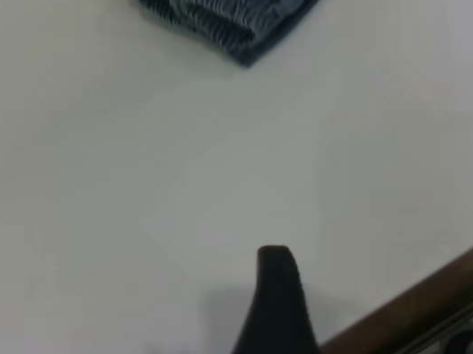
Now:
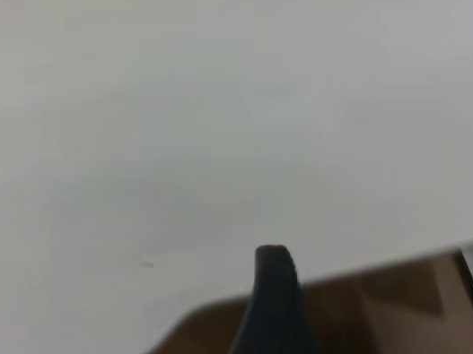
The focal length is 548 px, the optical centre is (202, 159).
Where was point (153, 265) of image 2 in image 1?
out of view
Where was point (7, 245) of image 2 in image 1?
out of view
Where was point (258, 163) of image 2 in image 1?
hidden
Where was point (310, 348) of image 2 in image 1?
on the gripper
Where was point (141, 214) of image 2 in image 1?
out of view
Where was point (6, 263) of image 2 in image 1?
out of view
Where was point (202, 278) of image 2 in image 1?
out of view
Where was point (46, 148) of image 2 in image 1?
out of view
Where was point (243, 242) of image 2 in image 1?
out of view
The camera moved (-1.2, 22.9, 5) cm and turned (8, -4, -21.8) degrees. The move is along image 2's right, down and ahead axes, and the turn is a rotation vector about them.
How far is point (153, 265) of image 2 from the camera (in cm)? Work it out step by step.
Match in image 1: out of view, so can't triangulate
Depth ≈ 36.6 cm
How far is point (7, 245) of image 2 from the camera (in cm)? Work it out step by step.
Match in image 1: out of view, so can't triangulate
Depth ≈ 38.2 cm
